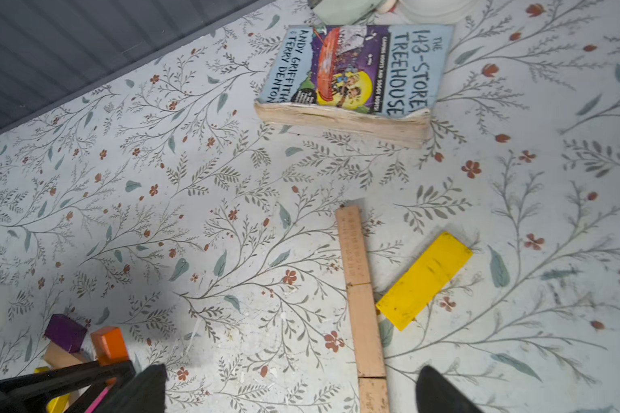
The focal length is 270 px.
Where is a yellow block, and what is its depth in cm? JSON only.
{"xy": [440, 262], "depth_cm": 24.4}
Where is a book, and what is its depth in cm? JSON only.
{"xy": [354, 78], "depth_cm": 30.3}
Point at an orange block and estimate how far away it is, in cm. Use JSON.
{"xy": [106, 338], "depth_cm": 23.0}
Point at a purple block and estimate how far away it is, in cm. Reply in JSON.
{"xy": [65, 331], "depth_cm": 37.3}
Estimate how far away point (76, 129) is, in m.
0.50
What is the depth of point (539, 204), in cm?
24.3
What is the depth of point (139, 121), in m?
0.45
